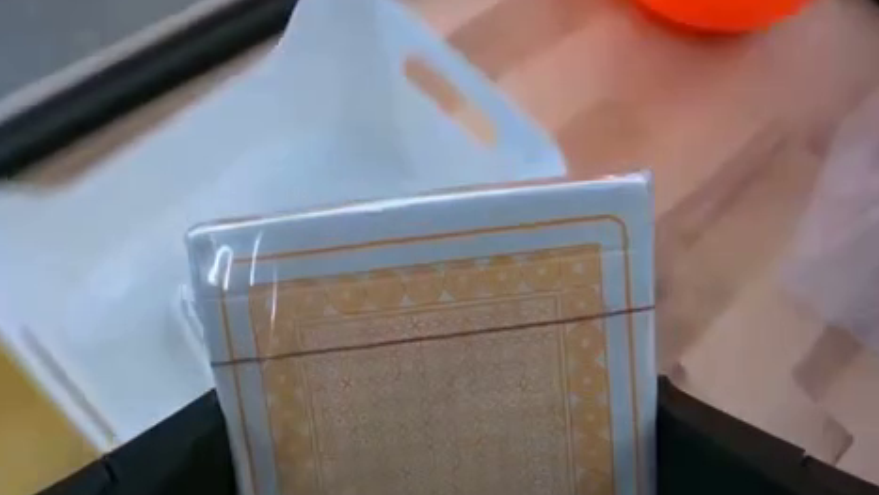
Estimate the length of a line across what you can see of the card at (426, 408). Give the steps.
Real size ≈ 6.3 cm
Edges: (225, 414), (656, 402)
Size in the image = √((656 − 225)² + (414 − 402)²) = 431 px
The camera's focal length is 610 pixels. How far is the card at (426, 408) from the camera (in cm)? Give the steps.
Depth = focal length × real size / size in the image = 610 × 6.3 / 431 = 8.9 cm
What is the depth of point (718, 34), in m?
0.389
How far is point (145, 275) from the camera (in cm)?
25.3
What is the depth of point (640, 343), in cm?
8.7
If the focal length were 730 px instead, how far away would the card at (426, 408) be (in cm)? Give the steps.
Depth = focal length × real size / size in the image = 730 × 6.3 / 431 = 10.7 cm
